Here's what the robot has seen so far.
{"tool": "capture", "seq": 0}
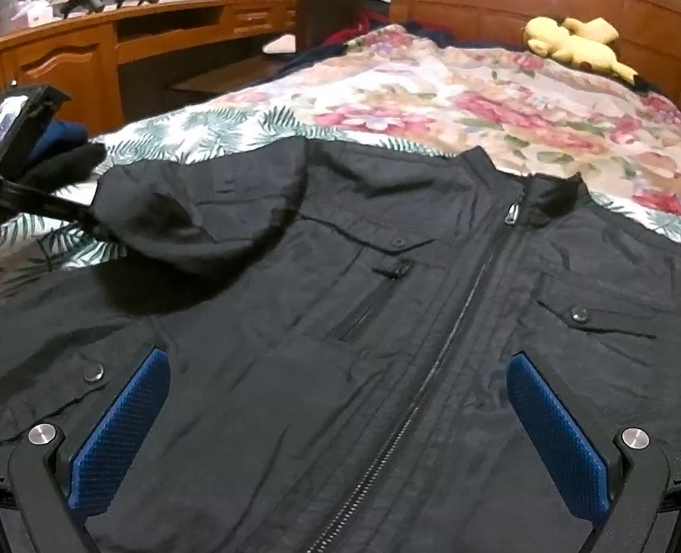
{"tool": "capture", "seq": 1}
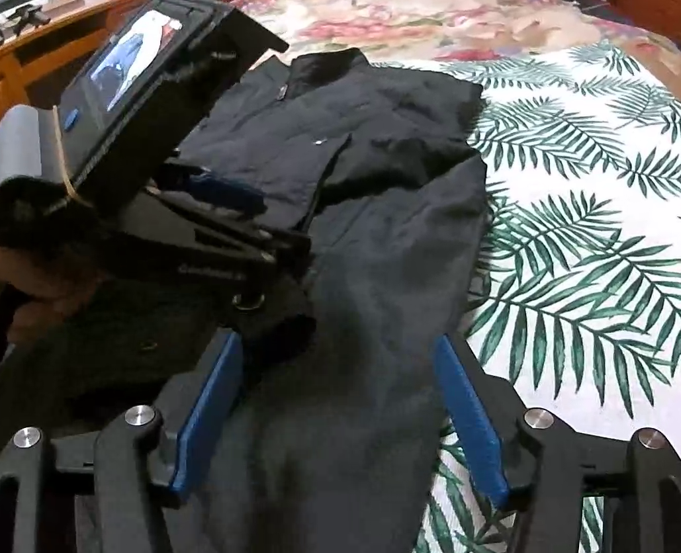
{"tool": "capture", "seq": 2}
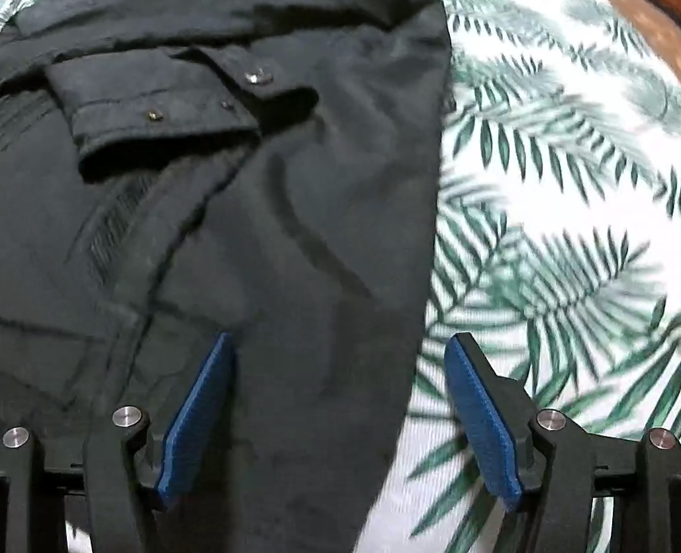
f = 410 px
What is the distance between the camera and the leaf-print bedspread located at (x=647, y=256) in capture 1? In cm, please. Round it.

20 cm.

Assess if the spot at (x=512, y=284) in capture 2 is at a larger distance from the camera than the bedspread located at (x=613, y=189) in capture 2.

No.

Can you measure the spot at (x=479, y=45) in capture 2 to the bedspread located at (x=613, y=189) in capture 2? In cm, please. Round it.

19 cm.

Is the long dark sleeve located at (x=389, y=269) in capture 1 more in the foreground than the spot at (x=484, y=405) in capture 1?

No.

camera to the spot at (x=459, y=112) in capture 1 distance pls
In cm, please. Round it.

35 cm.

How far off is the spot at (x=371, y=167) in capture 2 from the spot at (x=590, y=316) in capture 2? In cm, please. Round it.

11 cm.

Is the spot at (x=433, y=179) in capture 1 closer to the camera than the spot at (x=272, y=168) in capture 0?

Yes.

